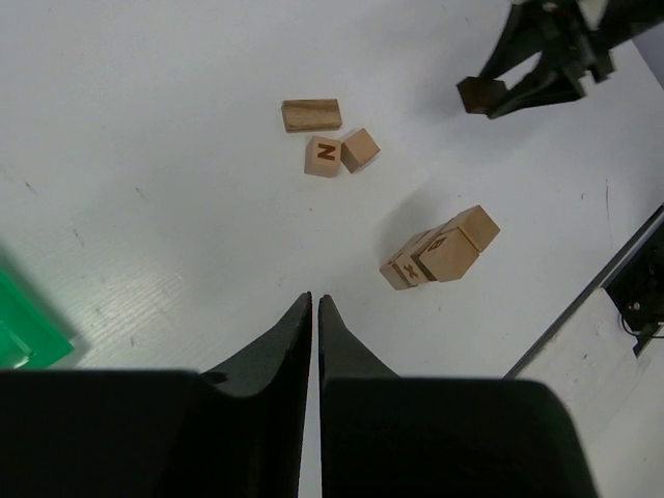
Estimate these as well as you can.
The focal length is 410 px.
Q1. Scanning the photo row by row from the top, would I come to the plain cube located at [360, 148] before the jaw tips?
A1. Yep.

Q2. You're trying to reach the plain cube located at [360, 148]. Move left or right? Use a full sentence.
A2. The plain cube located at [360, 148] lies to the gripper's right.

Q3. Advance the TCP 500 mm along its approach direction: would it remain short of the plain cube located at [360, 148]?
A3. nope

